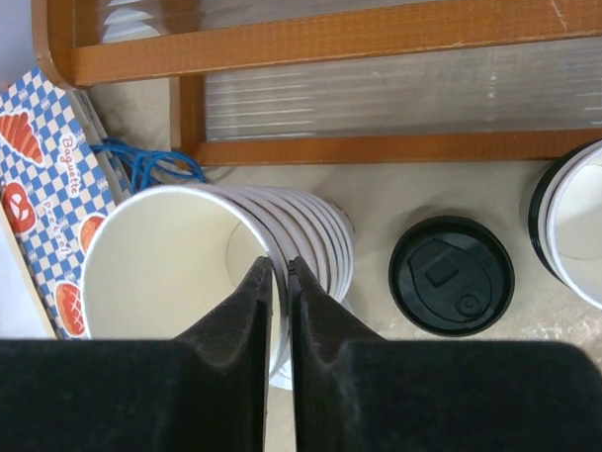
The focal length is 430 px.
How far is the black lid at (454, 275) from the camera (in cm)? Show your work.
True span ≈ 8.6 cm
Endpoints: (388, 275), (513, 275)
Apparent span = 513 - 388 = 125 px
Depth = focal length * true span / apparent span = 430 * 8.6 / 125 = 29.6 cm
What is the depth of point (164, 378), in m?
0.033
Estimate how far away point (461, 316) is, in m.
0.307
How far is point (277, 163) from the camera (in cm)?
35.3
